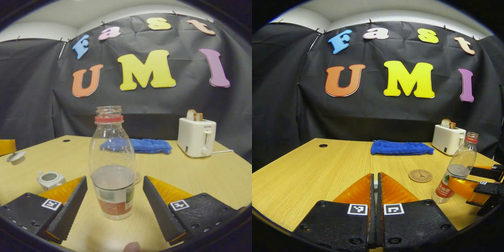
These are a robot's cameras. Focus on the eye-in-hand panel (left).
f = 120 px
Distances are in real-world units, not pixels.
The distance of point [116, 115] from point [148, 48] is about 82.4 cm.
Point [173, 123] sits 62.6 cm from the camera.
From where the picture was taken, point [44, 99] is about 104.3 cm away.
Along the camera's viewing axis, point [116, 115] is 12.3 cm out.
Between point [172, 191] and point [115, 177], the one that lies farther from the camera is point [115, 177].
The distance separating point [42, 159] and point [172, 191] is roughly 51.6 cm.
